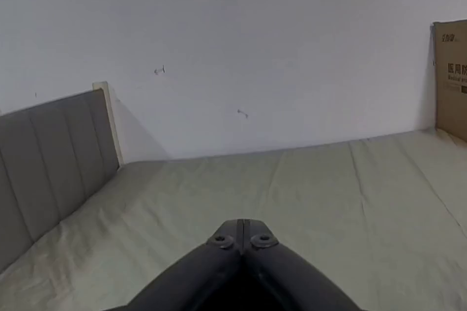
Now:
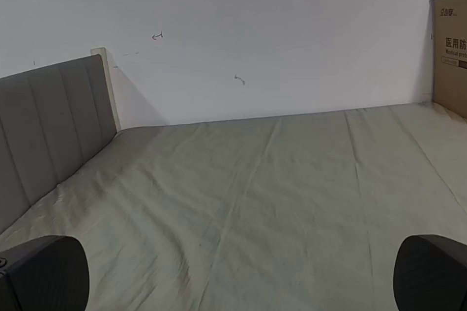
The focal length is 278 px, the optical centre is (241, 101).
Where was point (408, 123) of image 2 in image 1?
[413, 152]
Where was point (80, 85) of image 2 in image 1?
[82, 120]
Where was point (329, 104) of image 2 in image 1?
[333, 135]
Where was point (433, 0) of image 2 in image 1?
[434, 26]
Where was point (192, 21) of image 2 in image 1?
[194, 55]
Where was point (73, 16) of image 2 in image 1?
[75, 49]
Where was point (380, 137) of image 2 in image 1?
[385, 169]
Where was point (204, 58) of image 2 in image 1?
[206, 92]
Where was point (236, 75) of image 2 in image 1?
[238, 109]
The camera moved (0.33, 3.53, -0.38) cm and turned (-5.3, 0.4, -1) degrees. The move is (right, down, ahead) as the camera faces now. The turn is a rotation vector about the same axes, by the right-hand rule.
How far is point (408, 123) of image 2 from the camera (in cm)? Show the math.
In image 1: (413, 152)
Lens distortion: too large to triangulate
Depth by eye ≈ 93.6 cm
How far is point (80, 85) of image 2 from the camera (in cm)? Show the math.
In image 1: (82, 120)
Lens distortion: too large to triangulate
Depth by eye ≈ 93.7 cm
